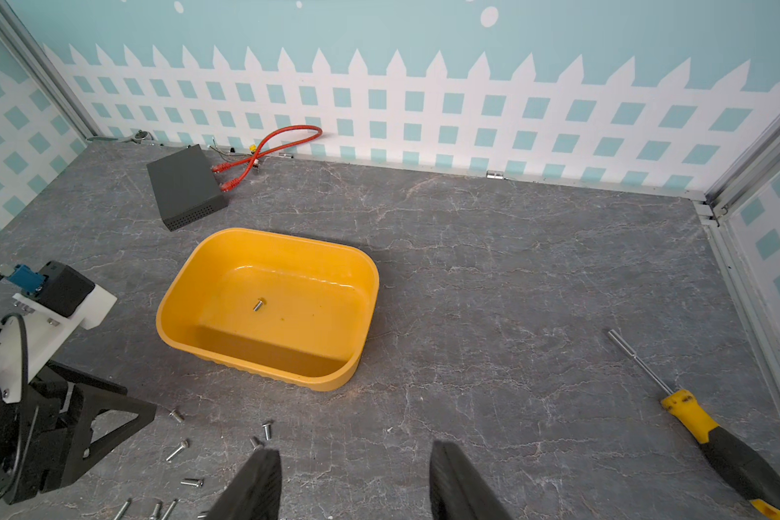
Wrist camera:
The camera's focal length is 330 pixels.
* **Euclidean distance to the screwdriver from fingertips:** 0.41m
